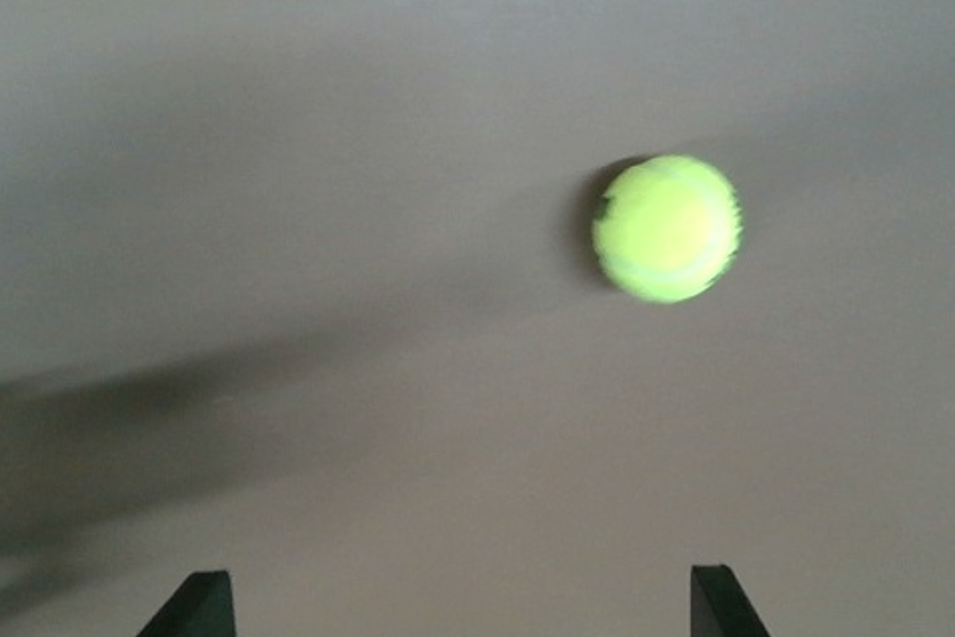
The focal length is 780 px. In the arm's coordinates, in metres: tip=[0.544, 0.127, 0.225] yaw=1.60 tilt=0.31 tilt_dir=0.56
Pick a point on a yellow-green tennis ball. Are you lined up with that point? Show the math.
Yellow-green tennis ball: at (667, 215)
Where the gripper would land: (411, 248)
Offset right in the image ≈ 0.107 m
Offset up in the image ≈ 0.026 m
Image right, in the arm's axes = (cos(yaw), sin(yaw)) = (cos(1.60), sin(1.60)) = (-0.029, 1.000)
Image up, in the arm's axes = (-sin(yaw), cos(yaw)) = (-1.000, -0.029)
Move = offset right × image right + offset up × image up = 0.107 × (-0.029, 1.000) + 0.026 × (-1.000, -0.029) = (-0.029, 0.106) m
Target = tip + move = (0.544, 0.127) + (-0.029, 0.106) = (0.515, 0.233) m
Distance to move = √((-0.029)² + 0.106²) = 0.110 m
Lined up (within 0.02 m)? 0.110 ≥ 0.02, so no
